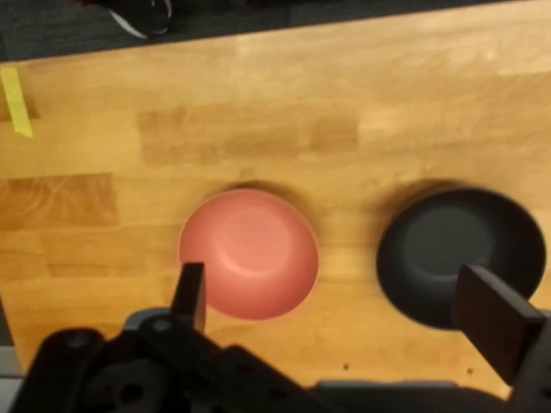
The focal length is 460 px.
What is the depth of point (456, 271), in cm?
57.4
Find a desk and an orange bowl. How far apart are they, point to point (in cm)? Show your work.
Desk: at (342, 161), depth ≈ 56.3 cm
Orange bowl: at (250, 247), depth ≈ 62.3 cm
Offset in the image plane ≈ 15.3 cm
Depth offset = 62.3 - 56.3 = 6.0 cm
Total distance = √(offset in the image plane² + depth offset²) = √(15.3² + 6.0²) = 16.4 cm
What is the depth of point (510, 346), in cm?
12.9
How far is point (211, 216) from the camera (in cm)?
61.4
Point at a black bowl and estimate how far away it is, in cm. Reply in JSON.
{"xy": [447, 241], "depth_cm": 56.5}
